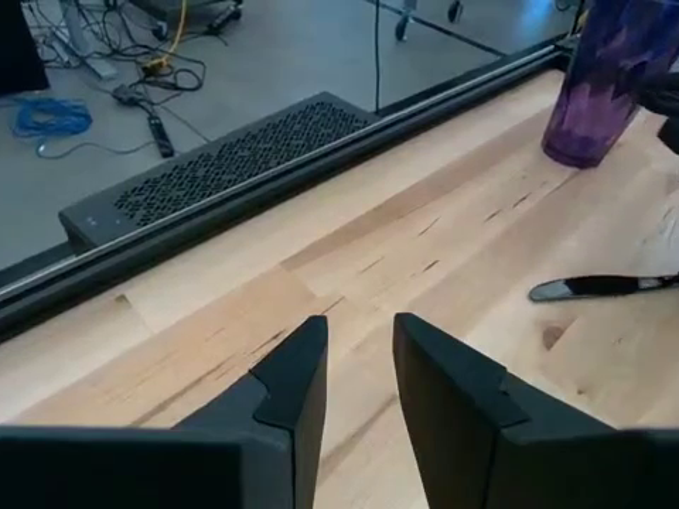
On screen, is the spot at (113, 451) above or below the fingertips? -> The spot at (113, 451) appears below the fingertips in the picture.
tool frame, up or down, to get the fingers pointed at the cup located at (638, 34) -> Shift up.
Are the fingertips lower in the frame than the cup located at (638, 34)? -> Yes.
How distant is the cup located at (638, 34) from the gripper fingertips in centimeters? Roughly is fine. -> My estimate: 41 centimeters.
